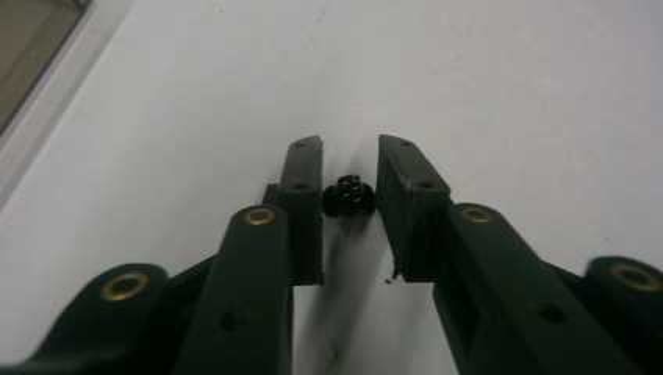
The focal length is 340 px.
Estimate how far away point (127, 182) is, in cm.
10.8
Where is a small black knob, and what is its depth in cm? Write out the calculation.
Position in the image: (349, 196)
Endpoints: (345, 177), (349, 216)
Size in pixels = √((349 - 345)² + (216 - 177)²) = 39 px
Actual size ≈ 1.2 cm
Depth = focal length × actual size / size in pixels = 340 × 1.2 / 39 = 10.5 cm
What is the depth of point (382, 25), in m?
0.129
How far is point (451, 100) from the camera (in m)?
0.121
